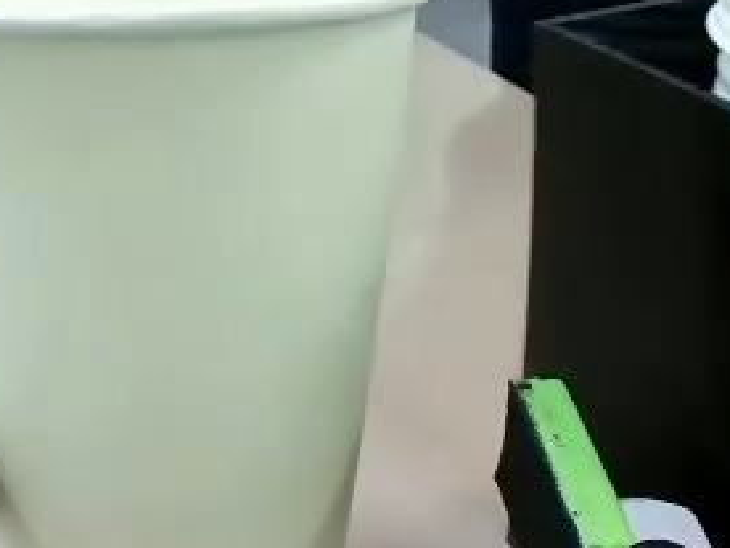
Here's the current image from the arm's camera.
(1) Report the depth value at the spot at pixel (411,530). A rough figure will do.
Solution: around 26cm
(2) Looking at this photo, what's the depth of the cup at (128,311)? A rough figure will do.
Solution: around 11cm
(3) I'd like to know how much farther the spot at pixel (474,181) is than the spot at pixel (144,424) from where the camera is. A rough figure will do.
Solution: around 32cm
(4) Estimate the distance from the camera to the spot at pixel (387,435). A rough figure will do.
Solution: around 29cm
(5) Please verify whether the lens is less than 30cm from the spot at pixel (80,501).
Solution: yes
